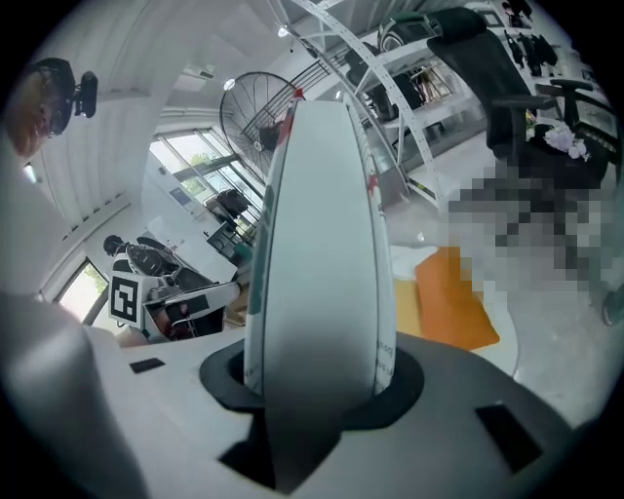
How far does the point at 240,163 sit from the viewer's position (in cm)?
535.1

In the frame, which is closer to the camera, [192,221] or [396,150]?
[396,150]

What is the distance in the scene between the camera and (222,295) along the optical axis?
0.178m

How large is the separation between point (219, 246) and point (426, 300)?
128.68 inches

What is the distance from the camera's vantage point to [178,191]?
100.02 inches

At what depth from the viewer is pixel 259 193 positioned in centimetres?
549.3

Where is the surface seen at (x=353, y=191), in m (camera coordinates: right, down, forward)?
(0.023, -0.031, 0.075)

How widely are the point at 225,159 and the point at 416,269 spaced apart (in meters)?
6.589

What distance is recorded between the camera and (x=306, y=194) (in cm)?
7.4

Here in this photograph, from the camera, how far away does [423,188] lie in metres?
0.963

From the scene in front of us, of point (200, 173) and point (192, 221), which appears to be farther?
point (200, 173)

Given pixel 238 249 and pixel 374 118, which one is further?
pixel 238 249

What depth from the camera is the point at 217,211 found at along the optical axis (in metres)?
3.123

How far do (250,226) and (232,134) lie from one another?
452.9 cm

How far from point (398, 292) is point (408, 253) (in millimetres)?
200

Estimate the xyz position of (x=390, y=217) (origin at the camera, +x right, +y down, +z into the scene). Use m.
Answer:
(0.727, -0.273, 1.236)

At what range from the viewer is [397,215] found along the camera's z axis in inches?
46.98

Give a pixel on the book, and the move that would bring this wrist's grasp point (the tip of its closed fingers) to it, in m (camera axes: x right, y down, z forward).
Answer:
[316,245], offset (0.010, -0.054, -0.038)
